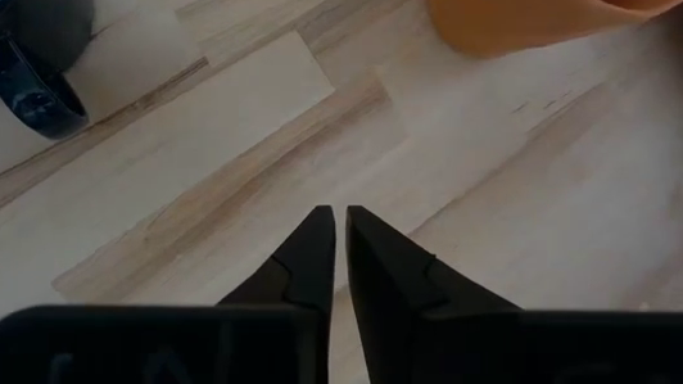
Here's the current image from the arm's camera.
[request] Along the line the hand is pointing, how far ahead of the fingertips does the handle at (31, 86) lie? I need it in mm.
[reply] 50 mm more.
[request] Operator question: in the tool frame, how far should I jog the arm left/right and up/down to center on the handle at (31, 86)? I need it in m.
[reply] Go 0.107 m left and 0.029 m up.
